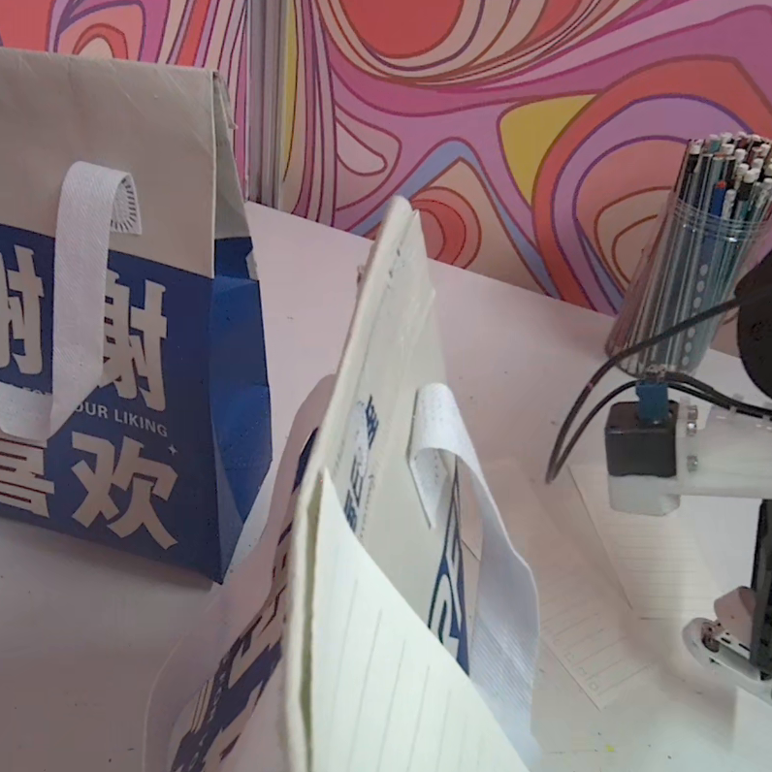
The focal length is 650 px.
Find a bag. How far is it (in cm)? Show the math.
Position in the image: (55, 215)
Edges: (16, 50), (100, 543)
Size in the image = √((100 − 16)² + (543 − 50)²) = 500 px
Real size ≈ 24.8 cm
Distance = focal length × real size ÷ size in the image = 650 × 24.8 ÷ 500 = 32.2 cm
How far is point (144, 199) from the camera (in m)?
0.288
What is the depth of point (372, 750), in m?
0.109
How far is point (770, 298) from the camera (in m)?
0.246
